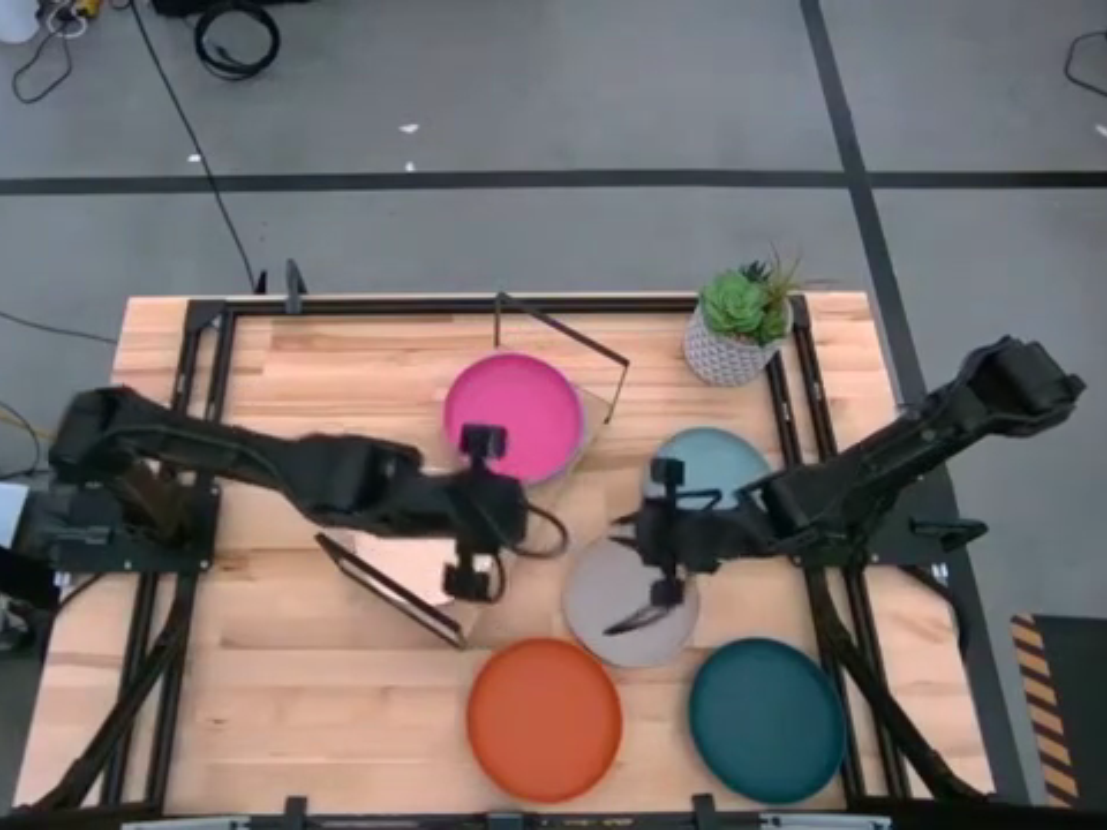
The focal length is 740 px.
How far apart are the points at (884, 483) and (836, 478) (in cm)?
14.5
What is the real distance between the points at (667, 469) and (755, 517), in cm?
13.4
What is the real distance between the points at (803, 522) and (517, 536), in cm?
31.5
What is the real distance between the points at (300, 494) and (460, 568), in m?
0.202
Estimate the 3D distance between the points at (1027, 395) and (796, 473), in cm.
22.1
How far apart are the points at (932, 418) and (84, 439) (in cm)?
79.9
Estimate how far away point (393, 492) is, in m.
0.640
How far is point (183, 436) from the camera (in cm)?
63.1
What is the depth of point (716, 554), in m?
0.764
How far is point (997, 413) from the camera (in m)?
0.731
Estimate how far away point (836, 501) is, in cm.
76.2
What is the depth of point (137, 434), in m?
0.625
